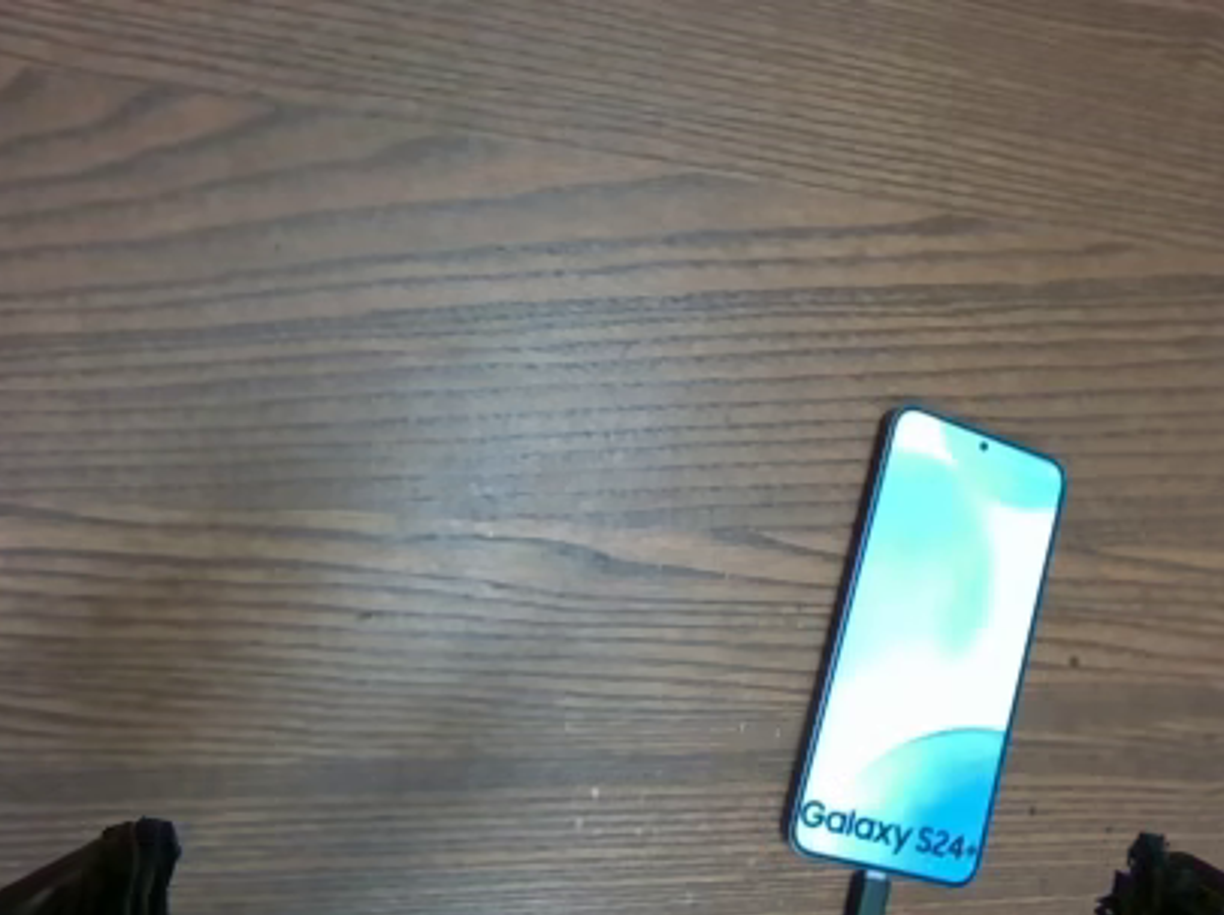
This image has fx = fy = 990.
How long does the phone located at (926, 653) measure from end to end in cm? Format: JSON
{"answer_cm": 15.6}
